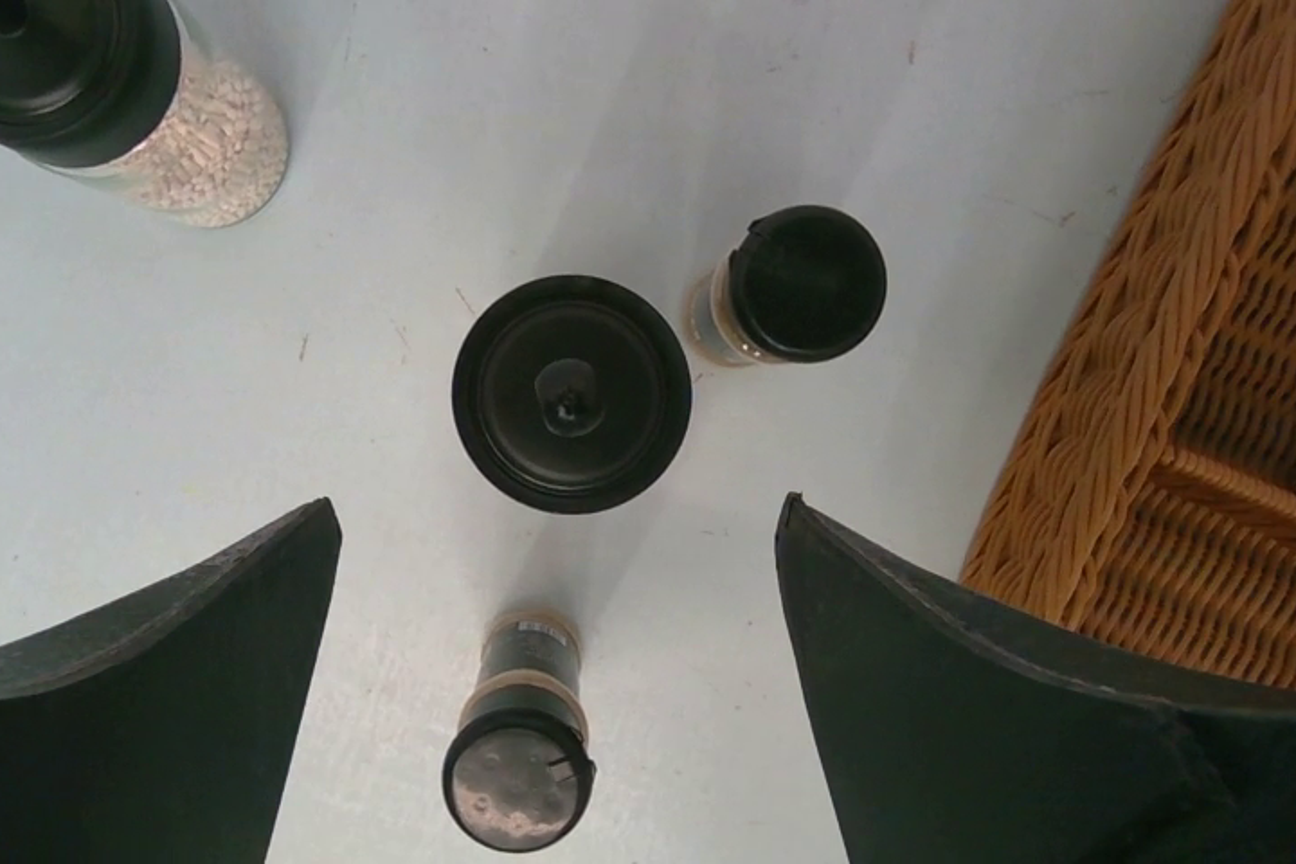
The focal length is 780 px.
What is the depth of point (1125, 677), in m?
0.07
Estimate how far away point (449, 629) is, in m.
0.31
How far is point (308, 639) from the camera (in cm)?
13.2
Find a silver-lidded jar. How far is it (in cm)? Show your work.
Position in the image: (515, 778)
Opposite edges: (459, 730), (587, 730)
Span in pixels = 587 - 459 = 128 px
Real span ≈ 3.5 cm
Distance from the camera = focal length * real span / span in pixels = 780 * 3.5 / 128 = 21.3 cm
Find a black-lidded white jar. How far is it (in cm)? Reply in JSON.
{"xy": [87, 81], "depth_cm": 19.4}
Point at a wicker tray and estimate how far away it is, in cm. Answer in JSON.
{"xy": [1147, 540], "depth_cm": 29.9}
